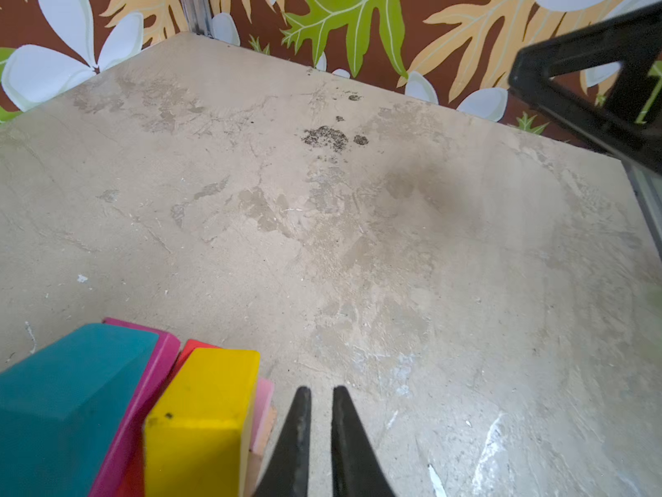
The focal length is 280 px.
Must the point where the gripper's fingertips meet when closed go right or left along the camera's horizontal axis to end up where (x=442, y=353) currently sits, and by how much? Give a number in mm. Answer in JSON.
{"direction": "right", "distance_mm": 87}

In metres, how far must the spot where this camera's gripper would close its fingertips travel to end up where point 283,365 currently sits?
0.106

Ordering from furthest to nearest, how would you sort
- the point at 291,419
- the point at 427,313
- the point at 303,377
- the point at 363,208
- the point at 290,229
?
the point at 363,208 → the point at 290,229 → the point at 427,313 → the point at 303,377 → the point at 291,419

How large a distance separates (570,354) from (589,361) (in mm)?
14

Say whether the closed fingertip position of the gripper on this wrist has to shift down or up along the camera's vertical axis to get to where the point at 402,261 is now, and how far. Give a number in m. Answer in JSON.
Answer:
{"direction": "up", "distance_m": 0.039}

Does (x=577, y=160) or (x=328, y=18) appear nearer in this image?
(x=577, y=160)

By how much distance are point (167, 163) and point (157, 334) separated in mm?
241

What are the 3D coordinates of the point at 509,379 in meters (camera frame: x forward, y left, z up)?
(0.208, -0.129, -0.088)

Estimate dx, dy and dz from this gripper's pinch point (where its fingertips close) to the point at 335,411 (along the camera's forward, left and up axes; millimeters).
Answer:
(-13, -5, 6)

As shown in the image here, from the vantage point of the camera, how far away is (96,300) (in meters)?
0.202

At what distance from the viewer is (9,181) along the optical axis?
25.4 cm

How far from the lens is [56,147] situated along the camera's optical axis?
28.6cm

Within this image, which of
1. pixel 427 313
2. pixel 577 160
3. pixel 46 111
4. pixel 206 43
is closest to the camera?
pixel 427 313

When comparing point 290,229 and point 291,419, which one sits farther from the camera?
point 290,229

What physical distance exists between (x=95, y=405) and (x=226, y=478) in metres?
0.044

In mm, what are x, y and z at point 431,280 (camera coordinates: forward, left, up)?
(247, -87, -26)

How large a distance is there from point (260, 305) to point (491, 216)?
24.9 cm

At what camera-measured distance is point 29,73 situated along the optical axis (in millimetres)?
331

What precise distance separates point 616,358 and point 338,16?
21.01 inches

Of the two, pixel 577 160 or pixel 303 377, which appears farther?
pixel 577 160

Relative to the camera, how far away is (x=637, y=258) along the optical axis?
29.1cm

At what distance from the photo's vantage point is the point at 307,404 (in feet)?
0.275

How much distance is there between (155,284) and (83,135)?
0.220 meters

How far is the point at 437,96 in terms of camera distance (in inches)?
19.13

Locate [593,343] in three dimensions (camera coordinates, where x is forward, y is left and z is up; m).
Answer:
(0.232, -0.210, -0.071)

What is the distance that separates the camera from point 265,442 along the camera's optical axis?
151 millimetres

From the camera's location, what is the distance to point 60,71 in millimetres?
361
